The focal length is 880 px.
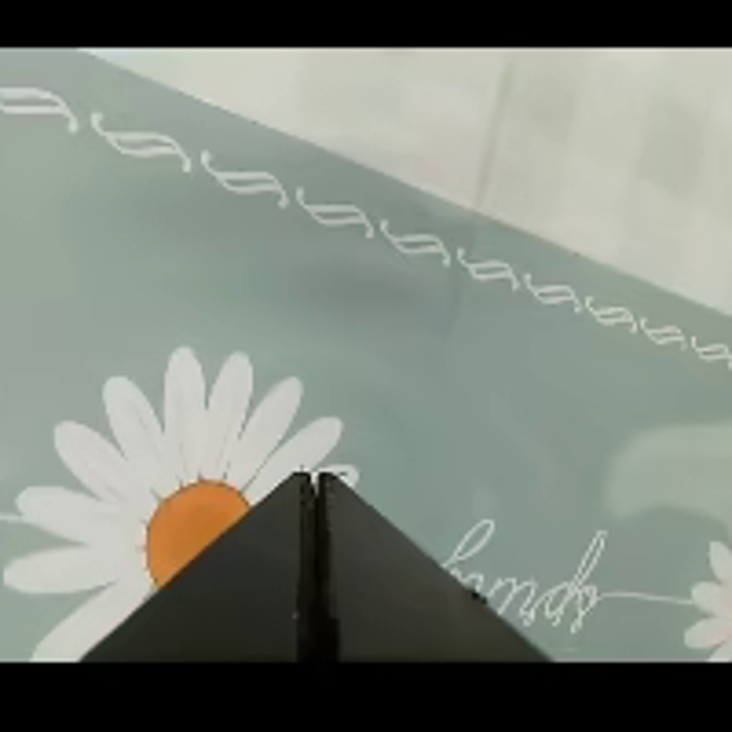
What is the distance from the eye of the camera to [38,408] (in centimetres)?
24.8

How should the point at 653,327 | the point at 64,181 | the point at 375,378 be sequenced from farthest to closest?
the point at 653,327 > the point at 375,378 > the point at 64,181

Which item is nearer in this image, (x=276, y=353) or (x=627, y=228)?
(x=276, y=353)

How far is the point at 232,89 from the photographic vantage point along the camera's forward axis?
27.0 centimetres

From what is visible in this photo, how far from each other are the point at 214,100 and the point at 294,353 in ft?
0.274

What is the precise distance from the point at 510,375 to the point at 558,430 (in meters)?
0.035

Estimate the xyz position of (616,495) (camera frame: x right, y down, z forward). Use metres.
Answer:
(0.107, 0.056, 0.381)

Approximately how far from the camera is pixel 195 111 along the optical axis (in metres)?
0.264

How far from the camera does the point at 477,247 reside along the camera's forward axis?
1.074 feet

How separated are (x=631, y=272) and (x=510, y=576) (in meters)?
0.135

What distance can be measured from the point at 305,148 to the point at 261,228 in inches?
1.21

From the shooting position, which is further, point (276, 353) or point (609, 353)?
point (609, 353)

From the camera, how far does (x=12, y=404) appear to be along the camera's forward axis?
24.4cm

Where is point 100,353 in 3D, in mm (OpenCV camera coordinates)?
(-78, -4, 256)

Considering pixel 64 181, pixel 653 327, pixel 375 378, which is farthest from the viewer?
pixel 653 327

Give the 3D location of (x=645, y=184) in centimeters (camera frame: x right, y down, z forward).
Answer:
(11.6, -7.5, 37.1)

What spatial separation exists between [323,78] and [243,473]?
131 mm

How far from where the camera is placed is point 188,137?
0.264 metres

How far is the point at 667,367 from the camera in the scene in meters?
0.391

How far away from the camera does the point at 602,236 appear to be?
0.361 m

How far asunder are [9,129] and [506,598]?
0.813 feet

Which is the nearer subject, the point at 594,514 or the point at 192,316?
the point at 192,316

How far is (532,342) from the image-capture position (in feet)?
1.137
